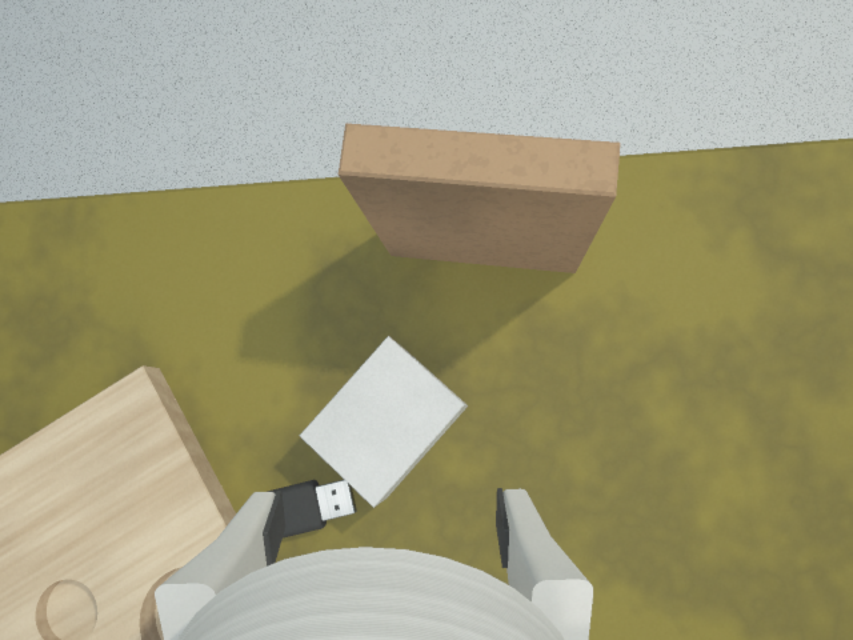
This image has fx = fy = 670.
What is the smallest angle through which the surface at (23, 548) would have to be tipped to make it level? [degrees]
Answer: 0°
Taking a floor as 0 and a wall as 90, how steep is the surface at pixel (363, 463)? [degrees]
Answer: 0°
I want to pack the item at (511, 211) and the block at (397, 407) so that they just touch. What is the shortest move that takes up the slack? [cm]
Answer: 3 centimetres
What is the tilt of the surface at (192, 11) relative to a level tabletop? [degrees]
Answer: 0°
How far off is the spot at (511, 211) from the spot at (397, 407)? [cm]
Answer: 8 centimetres
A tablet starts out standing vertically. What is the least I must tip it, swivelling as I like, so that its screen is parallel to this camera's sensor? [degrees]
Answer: 80°
